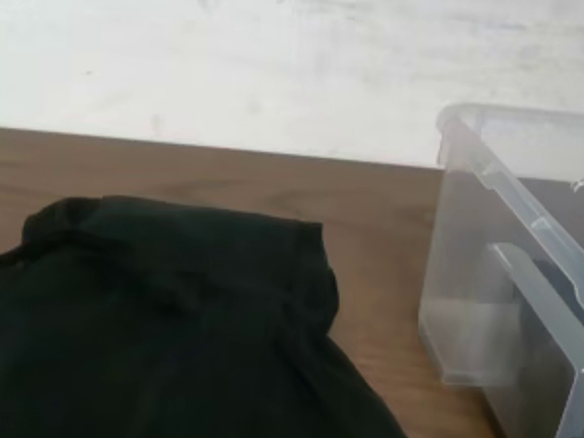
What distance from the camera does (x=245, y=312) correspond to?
332 millimetres

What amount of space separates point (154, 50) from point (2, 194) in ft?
0.629

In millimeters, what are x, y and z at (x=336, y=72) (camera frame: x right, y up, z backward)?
(39, 134, -602)

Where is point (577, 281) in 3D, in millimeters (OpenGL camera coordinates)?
(102, -23, -240)

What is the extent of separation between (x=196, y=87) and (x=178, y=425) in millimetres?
401

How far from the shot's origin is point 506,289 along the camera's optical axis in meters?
0.318

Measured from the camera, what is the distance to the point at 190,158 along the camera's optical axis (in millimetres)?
597

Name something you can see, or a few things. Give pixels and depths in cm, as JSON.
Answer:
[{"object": "black garment", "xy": [113, 385], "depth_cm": 27.1}]

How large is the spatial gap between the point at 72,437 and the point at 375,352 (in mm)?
201

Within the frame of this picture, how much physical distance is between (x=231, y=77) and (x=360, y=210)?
0.173 meters

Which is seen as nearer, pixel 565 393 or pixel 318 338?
pixel 565 393

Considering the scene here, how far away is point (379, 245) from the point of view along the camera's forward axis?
0.505 meters

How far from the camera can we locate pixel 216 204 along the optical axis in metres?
0.526

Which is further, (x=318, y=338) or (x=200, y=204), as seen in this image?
(x=200, y=204)

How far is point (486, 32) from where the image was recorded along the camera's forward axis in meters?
0.593

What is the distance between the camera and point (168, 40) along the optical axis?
0.579 m

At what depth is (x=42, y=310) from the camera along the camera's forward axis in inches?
11.90

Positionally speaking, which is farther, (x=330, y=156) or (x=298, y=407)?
(x=330, y=156)
